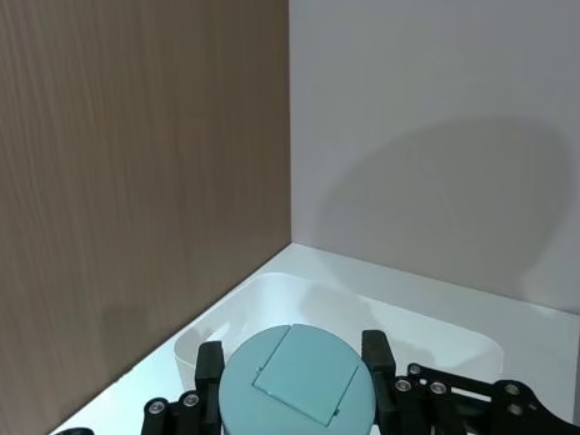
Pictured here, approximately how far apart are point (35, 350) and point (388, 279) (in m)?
0.55

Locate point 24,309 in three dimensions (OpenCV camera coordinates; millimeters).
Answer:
(-269, 93, 492)

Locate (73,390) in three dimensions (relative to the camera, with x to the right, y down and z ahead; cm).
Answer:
(-25.3, 20.1, 57.1)

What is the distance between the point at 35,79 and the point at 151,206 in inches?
8.52

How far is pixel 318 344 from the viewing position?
17.7 cm

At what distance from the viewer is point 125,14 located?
0.52m

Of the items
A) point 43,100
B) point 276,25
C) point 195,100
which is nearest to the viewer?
point 43,100

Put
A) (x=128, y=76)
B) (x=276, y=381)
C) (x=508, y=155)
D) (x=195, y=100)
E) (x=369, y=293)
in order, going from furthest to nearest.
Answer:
(x=369, y=293)
(x=508, y=155)
(x=195, y=100)
(x=128, y=76)
(x=276, y=381)

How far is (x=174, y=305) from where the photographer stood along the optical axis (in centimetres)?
70.1

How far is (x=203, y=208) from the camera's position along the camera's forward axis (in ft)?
2.32

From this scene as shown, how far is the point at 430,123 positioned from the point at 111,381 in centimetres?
57.3

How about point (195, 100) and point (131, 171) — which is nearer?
point (131, 171)

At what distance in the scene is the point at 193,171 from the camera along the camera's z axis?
671 millimetres

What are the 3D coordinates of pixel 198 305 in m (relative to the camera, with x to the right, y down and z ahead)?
(-0.140, 0.133, 0.749)

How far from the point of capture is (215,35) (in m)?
0.65

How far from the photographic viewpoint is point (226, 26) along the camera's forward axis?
66.4cm

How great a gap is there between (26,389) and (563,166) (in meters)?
0.72

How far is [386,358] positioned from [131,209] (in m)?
0.48

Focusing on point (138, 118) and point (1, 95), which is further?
point (138, 118)

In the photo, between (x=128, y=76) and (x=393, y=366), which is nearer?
(x=393, y=366)

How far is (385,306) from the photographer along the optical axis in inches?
22.56

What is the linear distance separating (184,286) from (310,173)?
31.2 cm

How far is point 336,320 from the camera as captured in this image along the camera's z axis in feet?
2.03
